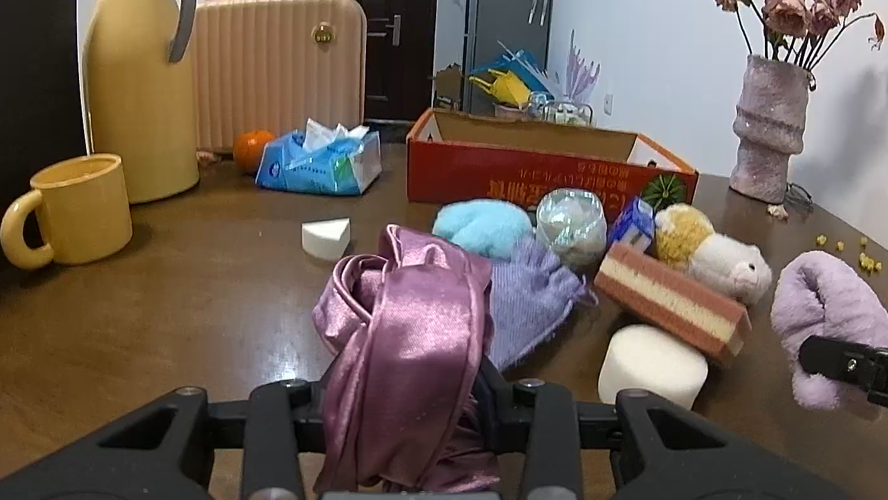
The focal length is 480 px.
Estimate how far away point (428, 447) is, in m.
0.096
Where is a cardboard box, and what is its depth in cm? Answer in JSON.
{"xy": [456, 157], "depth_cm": 48.3}
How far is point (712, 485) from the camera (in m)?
0.055
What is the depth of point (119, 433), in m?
0.072
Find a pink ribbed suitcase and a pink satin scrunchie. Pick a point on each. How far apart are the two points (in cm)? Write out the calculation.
Pink ribbed suitcase: at (280, 56), depth ~ 58.4 cm
Pink satin scrunchie: at (403, 318), depth ~ 9.7 cm
Offset in the image plane ~ 32.0 cm
Depth offset = 58.4 - 9.7 = 48.7 cm
Total distance = sqrt(offset in the image plane**2 + depth offset**2) = sqrt(32.0**2 + 48.7**2) = 58.3 cm
